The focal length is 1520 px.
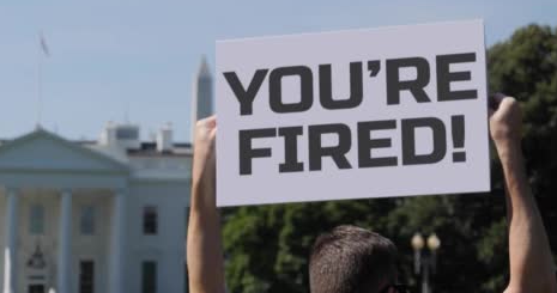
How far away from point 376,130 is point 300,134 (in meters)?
0.19

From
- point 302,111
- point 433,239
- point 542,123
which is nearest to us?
point 302,111

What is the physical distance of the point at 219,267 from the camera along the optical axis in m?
3.48

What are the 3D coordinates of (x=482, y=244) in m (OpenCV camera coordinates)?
(6.03, 2.91, 45.19)

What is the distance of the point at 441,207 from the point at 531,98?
16.2 ft

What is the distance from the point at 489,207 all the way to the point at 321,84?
43.1 meters

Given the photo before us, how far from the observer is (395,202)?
49888 millimetres

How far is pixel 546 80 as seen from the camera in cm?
4433

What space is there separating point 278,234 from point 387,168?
47.6m

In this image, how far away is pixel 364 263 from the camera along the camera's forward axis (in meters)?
3.04

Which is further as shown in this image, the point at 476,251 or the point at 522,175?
the point at 476,251

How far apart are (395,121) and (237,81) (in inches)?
16.5

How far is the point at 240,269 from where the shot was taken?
52.4 metres

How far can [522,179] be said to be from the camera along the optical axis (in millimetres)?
3282

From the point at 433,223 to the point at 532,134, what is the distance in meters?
4.57

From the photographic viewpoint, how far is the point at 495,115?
11.1 feet

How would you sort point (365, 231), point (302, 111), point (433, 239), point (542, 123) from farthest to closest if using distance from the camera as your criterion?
point (542, 123) → point (433, 239) → point (302, 111) → point (365, 231)

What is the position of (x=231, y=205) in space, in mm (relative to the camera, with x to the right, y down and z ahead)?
(-113, 142, 3679)

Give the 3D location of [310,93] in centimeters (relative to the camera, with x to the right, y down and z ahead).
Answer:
(8, -13, 373)

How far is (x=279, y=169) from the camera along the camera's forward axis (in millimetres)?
3728

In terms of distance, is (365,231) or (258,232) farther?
(258,232)

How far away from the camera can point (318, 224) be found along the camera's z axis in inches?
1971

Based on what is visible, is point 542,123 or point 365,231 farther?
point 542,123
